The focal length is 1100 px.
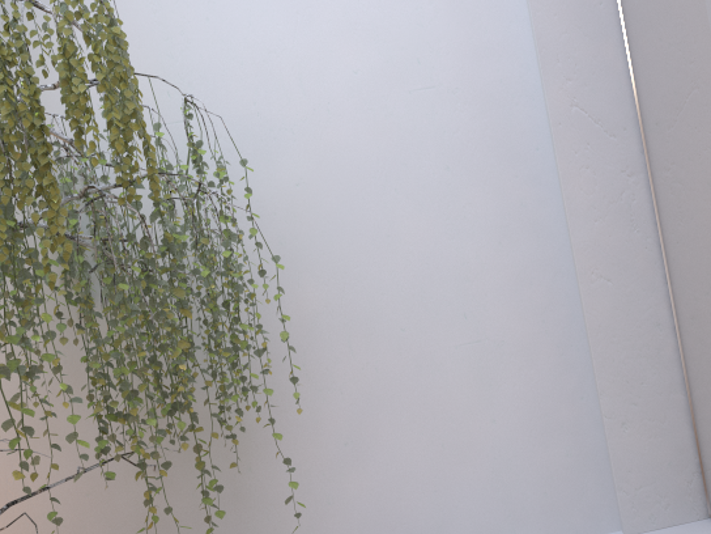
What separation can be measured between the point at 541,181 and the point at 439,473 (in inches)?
41.4

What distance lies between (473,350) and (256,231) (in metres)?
0.77

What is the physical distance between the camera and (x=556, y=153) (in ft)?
12.2

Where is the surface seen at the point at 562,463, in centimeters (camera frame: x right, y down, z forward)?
(67, 66, 377)

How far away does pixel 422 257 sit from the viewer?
3933 mm

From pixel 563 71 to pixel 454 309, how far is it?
0.87m

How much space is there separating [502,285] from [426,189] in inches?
16.3

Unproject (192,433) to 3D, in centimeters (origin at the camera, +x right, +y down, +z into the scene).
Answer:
(-50, 55, 398)

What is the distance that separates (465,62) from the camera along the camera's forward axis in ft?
13.1

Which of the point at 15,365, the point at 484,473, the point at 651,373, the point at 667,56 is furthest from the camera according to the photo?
the point at 484,473

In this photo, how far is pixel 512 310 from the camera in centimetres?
386

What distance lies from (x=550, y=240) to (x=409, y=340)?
580 millimetres

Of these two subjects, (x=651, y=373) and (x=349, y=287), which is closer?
(x=651, y=373)

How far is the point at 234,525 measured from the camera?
12.9ft

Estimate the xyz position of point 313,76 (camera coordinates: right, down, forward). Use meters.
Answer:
(-0.14, -0.63, 4.06)

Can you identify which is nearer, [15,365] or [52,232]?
[52,232]

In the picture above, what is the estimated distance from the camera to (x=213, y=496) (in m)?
3.95

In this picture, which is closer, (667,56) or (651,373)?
(667,56)

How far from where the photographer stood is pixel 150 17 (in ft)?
13.7

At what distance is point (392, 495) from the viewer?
385 cm

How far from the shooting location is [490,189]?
3924 mm

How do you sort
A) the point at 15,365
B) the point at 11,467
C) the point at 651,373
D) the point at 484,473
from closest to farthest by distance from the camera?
1. the point at 15,365
2. the point at 651,373
3. the point at 484,473
4. the point at 11,467

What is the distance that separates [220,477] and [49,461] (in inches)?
20.0
